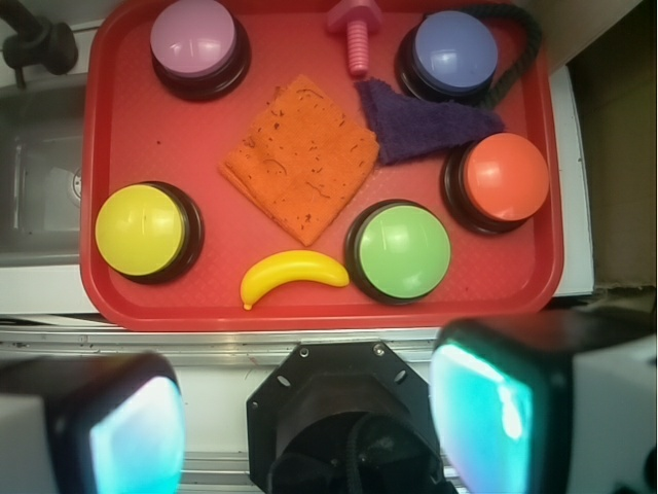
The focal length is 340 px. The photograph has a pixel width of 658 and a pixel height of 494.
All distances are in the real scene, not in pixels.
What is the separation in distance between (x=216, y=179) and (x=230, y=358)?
0.149 meters

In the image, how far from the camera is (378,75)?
11.51 inches

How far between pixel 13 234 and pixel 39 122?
4.09 inches

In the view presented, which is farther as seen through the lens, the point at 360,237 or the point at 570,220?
the point at 570,220

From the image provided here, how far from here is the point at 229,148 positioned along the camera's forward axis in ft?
0.943

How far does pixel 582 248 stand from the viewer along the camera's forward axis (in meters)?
0.299

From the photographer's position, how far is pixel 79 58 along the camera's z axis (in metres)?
0.290

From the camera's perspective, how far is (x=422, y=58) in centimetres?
26.9

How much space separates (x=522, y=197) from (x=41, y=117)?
422mm

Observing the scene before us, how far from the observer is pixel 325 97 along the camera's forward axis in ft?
0.899

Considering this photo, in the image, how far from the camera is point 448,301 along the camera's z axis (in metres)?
0.287

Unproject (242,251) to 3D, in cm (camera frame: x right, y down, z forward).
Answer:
(-5.9, 0.0, 28.4)

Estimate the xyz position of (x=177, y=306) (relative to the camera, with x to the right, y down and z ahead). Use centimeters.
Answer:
(-11.3, 4.5, 28.1)

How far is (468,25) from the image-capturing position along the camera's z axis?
0.880ft

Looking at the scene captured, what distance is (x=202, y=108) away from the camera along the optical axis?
0.289 meters

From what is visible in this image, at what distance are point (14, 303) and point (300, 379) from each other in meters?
0.262

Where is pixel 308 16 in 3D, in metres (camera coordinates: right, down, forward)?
(-0.003, -0.212, 0.295)

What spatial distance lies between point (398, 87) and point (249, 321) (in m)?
0.236

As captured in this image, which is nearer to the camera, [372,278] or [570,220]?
[372,278]

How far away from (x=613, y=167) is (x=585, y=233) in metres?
0.064
